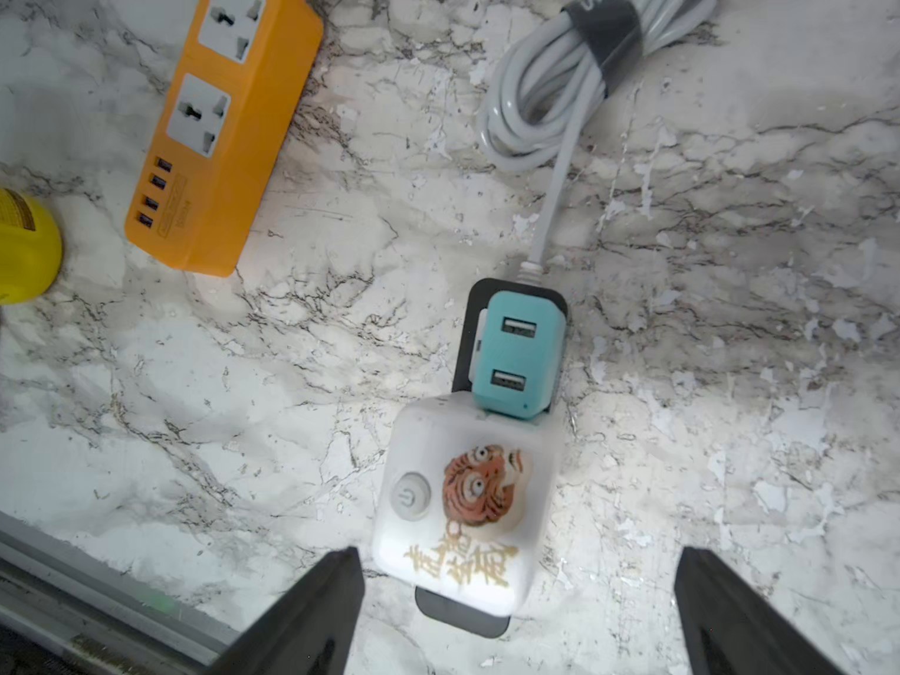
Suppose a cable pulls the teal plug and the orange cube adapter toward the lens at the same speed. Does the teal plug arrive first? -> Yes
Which way would a fan aimed from the orange cube adapter at the teal plug push the air, right or left as seen by the camera? -> Right
In image coordinates where x increases rightward, what sign, negative or positive, does the horizontal displacement from the teal plug to the orange cube adapter have? -> Negative
Which fits the blank to make this false, farther from or closer to: 'the teal plug is ___ the camera than the orange cube adapter'? -> Farther from
Suppose a camera move to centre the black strip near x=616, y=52 is too large. Which side of centre will the black strip end up on, right or left? -> Left
If this photo were printed and then turned round through a full circle, which side would the black strip be on, left or right? -> Right
